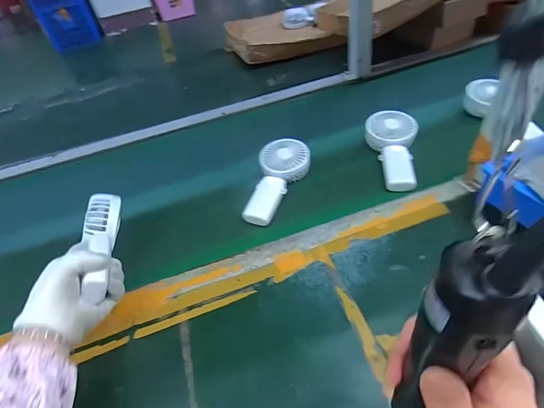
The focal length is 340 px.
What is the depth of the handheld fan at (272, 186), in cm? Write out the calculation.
Opposite edges: (289, 138), (264, 226)
Actual span ≈ 16.3 cm
Span in pixels = √((289 − 264)² + (226 − 138)²) = 91 px
Distance = focal length × actual span / span in pixels = 340 × 16.3 / 91 = 60.9 cm
